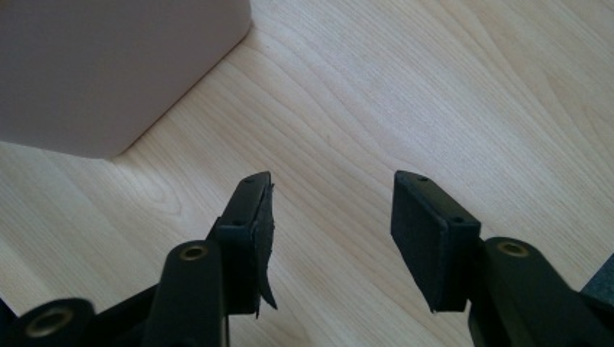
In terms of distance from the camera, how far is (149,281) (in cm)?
19.8

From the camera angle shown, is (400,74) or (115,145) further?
(400,74)

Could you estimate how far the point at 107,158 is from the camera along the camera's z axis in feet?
0.65

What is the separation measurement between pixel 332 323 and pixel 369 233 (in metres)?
0.06

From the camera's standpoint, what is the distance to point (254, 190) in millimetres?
93

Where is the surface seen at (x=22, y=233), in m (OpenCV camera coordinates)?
(-0.184, 0.039, 0.203)

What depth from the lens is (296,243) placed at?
0.653 feet

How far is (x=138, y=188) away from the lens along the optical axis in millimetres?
204

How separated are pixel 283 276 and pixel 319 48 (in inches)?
5.99

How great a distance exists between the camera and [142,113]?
0.610ft

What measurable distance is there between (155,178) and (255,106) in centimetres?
8.1

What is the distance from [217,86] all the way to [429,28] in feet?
0.49

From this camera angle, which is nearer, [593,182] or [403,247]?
[403,247]

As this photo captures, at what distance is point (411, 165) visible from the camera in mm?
203

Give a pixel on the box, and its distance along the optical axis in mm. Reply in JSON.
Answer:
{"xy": [109, 65], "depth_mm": 140}

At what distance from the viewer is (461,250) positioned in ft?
0.23

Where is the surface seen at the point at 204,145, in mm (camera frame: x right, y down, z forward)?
(-67, -18, 207)
